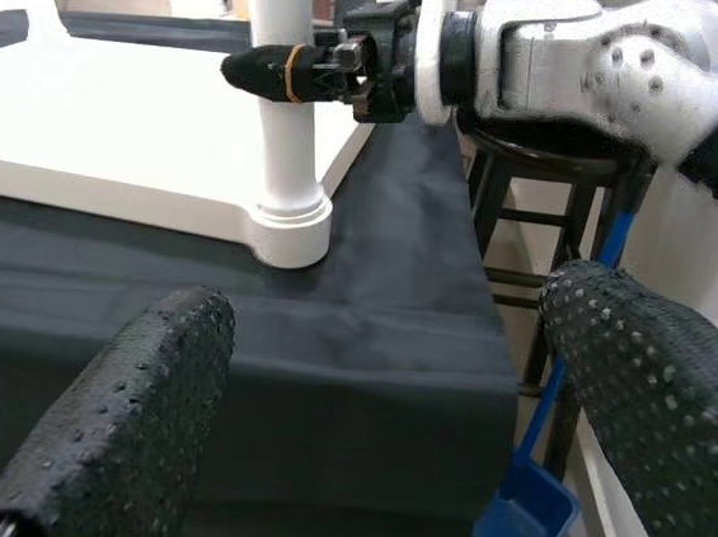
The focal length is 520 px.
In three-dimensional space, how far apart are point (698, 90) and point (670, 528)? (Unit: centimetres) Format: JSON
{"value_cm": 22.3}
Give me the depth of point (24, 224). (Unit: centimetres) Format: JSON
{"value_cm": 41.6}
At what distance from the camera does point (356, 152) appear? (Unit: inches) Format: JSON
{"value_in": 21.2}
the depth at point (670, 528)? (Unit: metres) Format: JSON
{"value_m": 0.067}
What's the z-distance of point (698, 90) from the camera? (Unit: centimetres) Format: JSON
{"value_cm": 22.6}
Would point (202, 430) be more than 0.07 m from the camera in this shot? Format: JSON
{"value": true}
